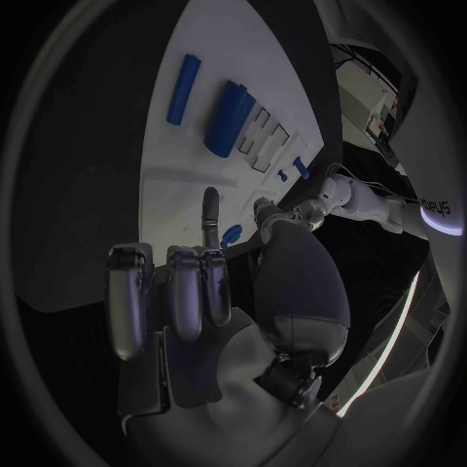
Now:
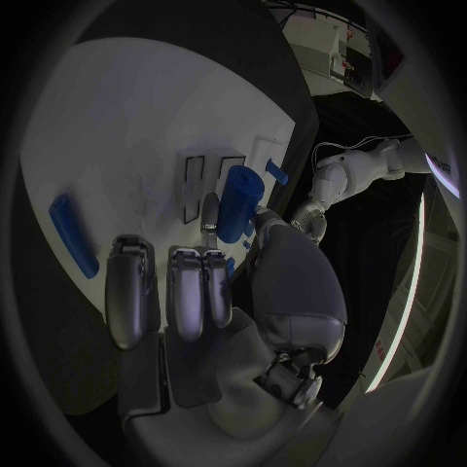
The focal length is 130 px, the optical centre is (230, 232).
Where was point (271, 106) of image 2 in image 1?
[312, 119]
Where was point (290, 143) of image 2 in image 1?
[315, 158]
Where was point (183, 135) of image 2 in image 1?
[262, 96]
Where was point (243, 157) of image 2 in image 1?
[287, 135]
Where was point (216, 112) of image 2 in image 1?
[282, 97]
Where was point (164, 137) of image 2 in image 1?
[254, 88]
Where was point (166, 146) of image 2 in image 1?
[252, 94]
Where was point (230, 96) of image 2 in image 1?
[292, 94]
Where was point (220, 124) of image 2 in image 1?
[281, 106]
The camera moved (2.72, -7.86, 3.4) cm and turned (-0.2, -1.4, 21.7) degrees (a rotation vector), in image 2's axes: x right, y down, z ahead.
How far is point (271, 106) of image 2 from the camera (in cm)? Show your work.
Same point in image 1: (312, 119)
Lens distortion: too large to triangulate
Depth by eye ≈ 14.8 cm
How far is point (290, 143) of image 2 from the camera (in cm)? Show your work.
Same point in image 1: (315, 158)
Lens distortion: too large to triangulate
Depth by eye ≈ 26.3 cm
